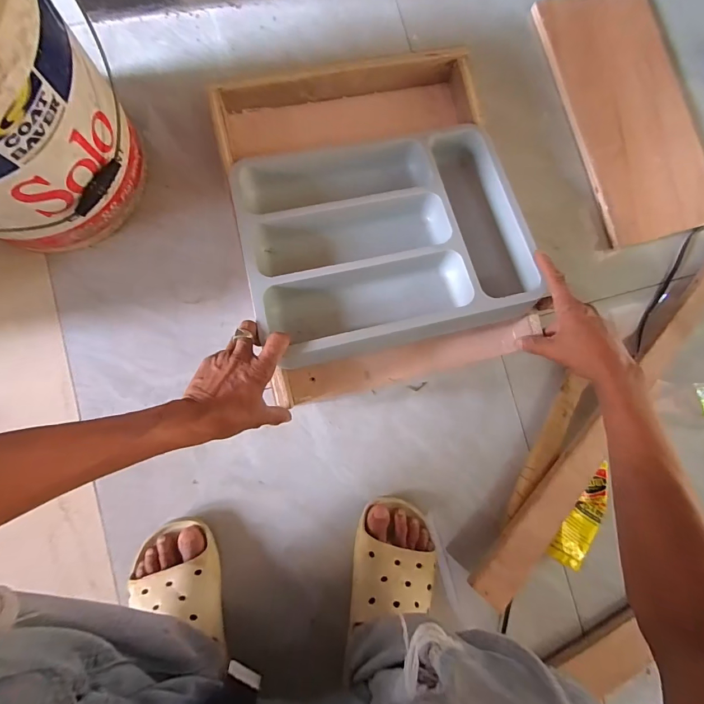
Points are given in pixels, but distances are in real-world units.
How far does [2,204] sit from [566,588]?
33.80 inches

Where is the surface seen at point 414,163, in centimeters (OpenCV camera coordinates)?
(9.3, -27.4, 53.8)

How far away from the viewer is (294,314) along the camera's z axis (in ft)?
1.635

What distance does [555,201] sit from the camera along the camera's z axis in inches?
23.89

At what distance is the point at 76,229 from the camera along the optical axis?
0.501m

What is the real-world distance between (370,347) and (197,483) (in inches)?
11.84

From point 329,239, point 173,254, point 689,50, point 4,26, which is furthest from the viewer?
point 689,50

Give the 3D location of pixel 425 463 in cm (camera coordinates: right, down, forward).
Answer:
(11.0, 16.3, 55.2)

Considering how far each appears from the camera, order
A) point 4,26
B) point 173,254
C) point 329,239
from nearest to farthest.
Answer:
point 4,26
point 329,239
point 173,254

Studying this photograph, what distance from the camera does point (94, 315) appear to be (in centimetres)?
53.8

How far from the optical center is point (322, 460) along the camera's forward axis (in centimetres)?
54.3

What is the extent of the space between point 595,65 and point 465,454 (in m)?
0.691

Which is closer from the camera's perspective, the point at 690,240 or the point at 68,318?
the point at 68,318

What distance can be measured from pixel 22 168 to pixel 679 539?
68.6cm

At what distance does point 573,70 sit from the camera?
616 mm

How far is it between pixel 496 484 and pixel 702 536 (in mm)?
272

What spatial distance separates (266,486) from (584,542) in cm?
44.9

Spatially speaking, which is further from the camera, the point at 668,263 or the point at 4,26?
the point at 668,263

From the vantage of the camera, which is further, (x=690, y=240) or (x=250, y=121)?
(x=690, y=240)

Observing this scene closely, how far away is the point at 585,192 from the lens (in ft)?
1.951

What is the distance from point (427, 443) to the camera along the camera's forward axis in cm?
55.5

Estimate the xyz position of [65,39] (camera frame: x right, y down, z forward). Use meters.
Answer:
(-0.278, -0.304, 0.375)

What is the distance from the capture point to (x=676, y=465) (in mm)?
335
